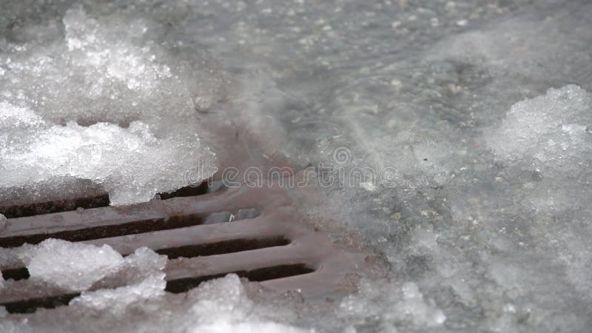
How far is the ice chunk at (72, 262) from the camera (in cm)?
231.0
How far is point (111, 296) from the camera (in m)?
2.283
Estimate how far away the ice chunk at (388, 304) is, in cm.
227.9
